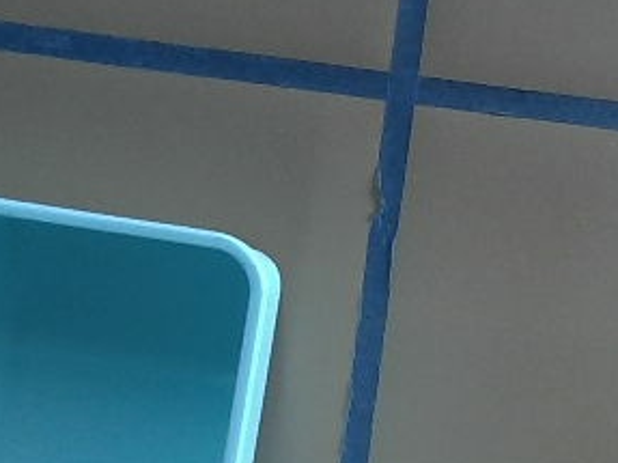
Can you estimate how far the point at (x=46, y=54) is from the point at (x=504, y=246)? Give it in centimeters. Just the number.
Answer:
17.4
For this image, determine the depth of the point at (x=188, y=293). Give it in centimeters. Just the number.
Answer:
36.0
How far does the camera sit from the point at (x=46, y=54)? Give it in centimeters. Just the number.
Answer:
36.6
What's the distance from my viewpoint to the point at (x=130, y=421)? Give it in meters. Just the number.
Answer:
0.362
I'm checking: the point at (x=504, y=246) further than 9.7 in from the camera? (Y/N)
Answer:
Y
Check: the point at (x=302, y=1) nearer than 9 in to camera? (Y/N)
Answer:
N
